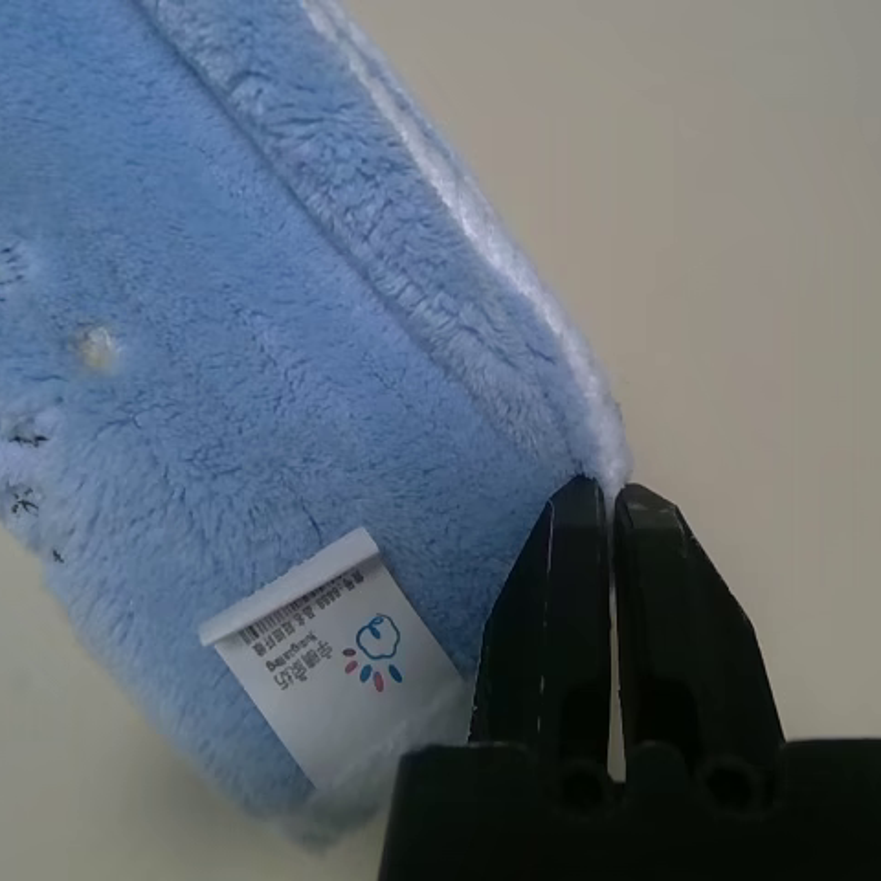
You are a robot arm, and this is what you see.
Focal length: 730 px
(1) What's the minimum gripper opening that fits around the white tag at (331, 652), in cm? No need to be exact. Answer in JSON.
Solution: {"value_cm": 3}
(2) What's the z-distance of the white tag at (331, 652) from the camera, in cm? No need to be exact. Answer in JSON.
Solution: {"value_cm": 12}
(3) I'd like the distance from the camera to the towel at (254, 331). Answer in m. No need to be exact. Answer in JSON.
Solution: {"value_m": 0.13}
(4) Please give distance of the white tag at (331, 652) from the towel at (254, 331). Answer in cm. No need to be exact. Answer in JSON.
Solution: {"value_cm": 6}
